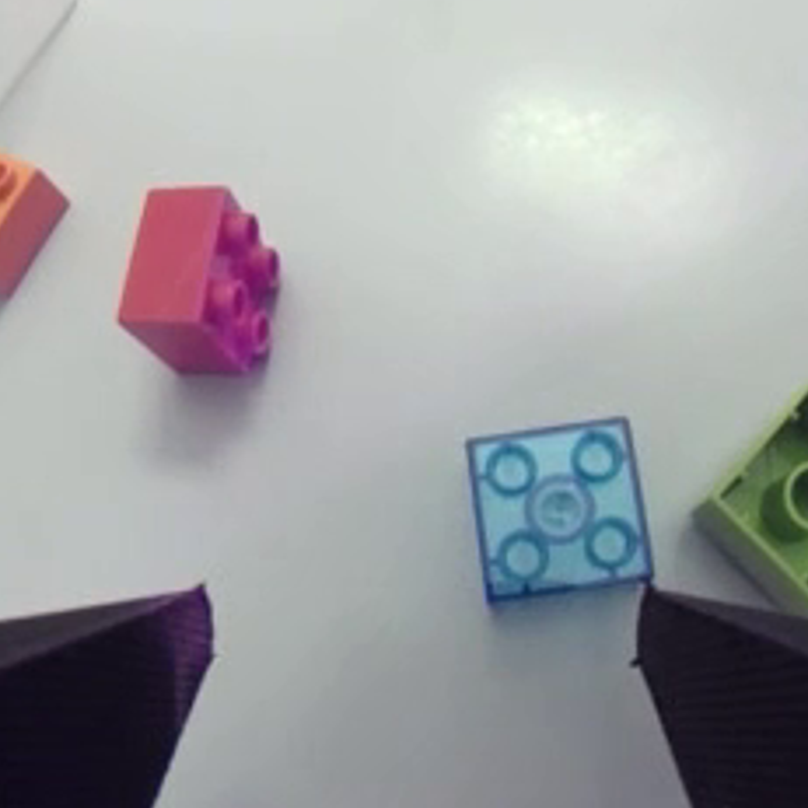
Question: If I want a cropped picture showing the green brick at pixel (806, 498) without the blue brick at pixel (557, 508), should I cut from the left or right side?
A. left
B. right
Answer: A.

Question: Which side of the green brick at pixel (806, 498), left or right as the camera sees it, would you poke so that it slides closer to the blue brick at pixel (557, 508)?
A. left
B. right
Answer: B.

